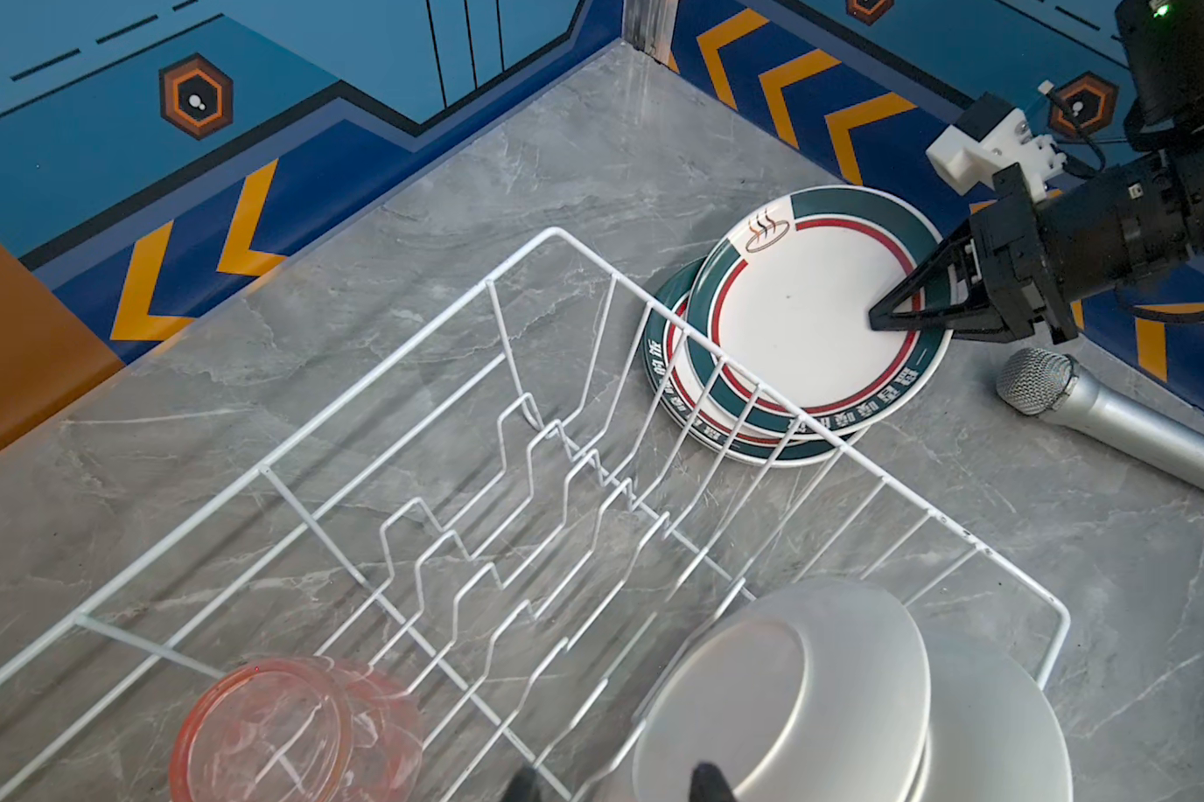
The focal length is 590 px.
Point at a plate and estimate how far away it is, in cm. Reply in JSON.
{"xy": [793, 279], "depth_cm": 44.1}
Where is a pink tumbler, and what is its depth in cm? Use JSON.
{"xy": [297, 756], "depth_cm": 22.5}
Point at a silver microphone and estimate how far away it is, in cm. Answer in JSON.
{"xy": [1044, 384], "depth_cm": 43.1}
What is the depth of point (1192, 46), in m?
0.271
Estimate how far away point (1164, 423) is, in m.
0.433
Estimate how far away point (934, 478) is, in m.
0.434
